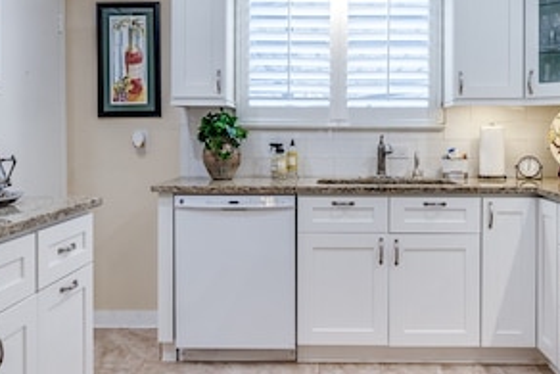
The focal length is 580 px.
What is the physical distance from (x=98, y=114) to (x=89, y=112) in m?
0.07

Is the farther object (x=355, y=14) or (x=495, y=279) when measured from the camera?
(x=355, y=14)

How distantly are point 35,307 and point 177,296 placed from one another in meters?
1.33

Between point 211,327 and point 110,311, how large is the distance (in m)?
1.05

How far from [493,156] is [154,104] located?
214cm

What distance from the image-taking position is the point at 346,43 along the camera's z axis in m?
3.59

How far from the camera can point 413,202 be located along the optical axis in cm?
303

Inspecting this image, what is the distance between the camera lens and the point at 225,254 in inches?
123

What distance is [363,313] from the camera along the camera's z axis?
10.2 feet

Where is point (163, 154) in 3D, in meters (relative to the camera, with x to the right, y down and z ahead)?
(-0.74, -0.22, 3.80)

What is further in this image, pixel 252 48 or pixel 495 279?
pixel 252 48

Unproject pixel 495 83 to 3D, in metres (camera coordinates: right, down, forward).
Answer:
(1.27, -0.61, 3.30)

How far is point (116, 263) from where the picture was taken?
153 inches

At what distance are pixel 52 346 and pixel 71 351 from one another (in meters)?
0.16

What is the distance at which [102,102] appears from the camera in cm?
378

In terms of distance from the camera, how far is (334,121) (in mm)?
3616

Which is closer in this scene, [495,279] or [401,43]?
[495,279]

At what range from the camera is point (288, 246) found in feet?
10.2

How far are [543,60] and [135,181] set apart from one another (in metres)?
2.61

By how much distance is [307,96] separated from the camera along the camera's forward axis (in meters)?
3.63

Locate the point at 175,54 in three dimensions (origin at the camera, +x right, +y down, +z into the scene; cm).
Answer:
(-61, -78, 342)
